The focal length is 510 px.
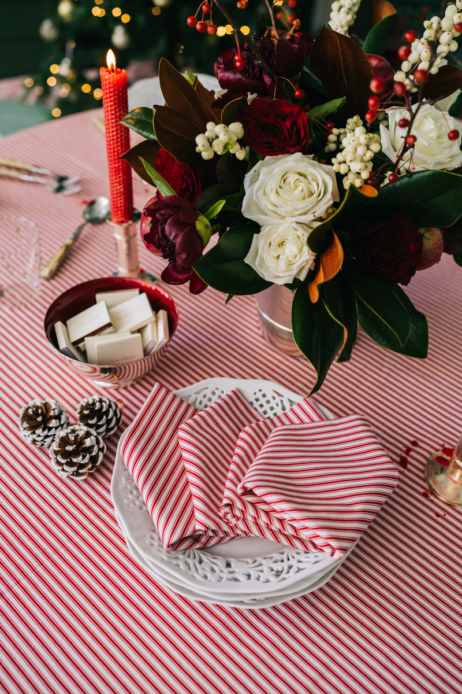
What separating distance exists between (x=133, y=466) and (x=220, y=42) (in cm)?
255

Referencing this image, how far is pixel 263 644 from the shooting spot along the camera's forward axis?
559 millimetres

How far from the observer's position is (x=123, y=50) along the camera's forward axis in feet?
7.50

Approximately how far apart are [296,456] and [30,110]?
2917 mm

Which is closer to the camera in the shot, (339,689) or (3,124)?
(339,689)

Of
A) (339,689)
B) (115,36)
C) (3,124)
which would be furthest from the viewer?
(3,124)

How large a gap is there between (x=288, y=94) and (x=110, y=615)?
649 mm

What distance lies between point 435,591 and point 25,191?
1085 millimetres

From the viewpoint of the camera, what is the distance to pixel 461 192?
1.88ft

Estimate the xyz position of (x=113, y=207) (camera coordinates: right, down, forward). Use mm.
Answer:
(-191, -226, 833)

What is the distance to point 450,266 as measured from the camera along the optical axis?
105 centimetres

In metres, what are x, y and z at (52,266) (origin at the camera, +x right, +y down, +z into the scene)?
(-0.34, -0.15, 0.97)

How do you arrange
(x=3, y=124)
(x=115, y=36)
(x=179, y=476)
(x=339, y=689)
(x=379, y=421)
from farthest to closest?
(x=3, y=124) > (x=115, y=36) > (x=379, y=421) > (x=179, y=476) > (x=339, y=689)

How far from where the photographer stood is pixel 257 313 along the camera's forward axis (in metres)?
0.92

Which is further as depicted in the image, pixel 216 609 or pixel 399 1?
pixel 399 1

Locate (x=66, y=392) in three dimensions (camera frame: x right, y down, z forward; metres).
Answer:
(-0.26, 0.07, 0.79)

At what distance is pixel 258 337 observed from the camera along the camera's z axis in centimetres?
89

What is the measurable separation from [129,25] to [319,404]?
88.2 inches

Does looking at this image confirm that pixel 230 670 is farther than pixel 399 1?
No

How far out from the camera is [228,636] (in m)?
0.56

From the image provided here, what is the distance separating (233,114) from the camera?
0.60 metres

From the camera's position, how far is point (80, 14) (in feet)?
7.00

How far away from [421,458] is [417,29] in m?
2.26
